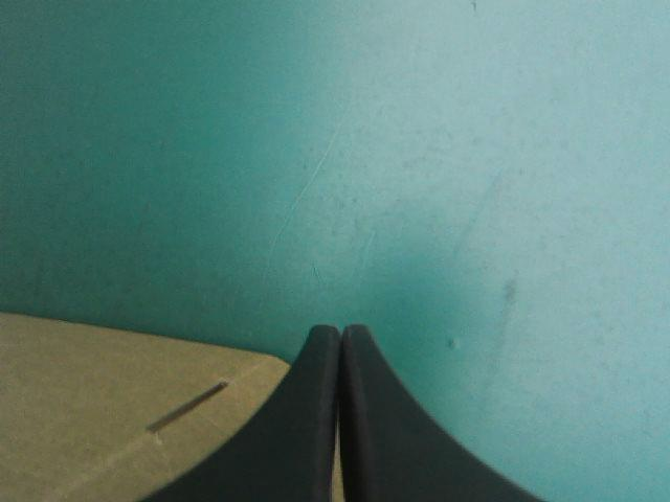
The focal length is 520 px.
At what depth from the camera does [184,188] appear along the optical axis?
0.924 feet

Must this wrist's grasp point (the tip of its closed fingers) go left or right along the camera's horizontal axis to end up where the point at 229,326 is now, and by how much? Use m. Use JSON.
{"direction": "left", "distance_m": 0.056}

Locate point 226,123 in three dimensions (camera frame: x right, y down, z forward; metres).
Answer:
(-0.058, -0.056, 0.280)

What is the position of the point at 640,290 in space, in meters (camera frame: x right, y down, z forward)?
(0.143, 0.030, 0.244)

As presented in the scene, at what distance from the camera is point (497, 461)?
250 mm

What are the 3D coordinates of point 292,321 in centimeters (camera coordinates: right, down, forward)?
(-2.1, 4.9, 26.8)

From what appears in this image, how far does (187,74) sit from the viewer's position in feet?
0.932

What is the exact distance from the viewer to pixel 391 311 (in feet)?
0.856

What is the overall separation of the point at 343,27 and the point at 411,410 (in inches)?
9.19

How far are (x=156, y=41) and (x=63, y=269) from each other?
136mm

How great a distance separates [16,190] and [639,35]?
0.337 metres

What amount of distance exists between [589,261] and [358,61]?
5.98 inches

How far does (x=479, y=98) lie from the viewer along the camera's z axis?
26.0 centimetres

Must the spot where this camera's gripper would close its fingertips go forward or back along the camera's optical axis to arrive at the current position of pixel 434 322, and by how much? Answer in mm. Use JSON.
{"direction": "forward", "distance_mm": 135}

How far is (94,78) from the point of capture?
0.959 ft

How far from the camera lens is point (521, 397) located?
0.817ft

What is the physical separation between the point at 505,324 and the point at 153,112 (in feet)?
0.708

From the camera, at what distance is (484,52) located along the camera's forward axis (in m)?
0.262

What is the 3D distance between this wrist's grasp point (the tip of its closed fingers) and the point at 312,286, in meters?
0.146

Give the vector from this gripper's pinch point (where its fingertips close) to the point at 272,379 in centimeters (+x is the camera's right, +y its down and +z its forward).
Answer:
(-2.9, 3.7, 11.3)

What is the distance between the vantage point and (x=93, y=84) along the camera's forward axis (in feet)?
0.959

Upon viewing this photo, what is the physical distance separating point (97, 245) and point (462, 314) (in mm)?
199
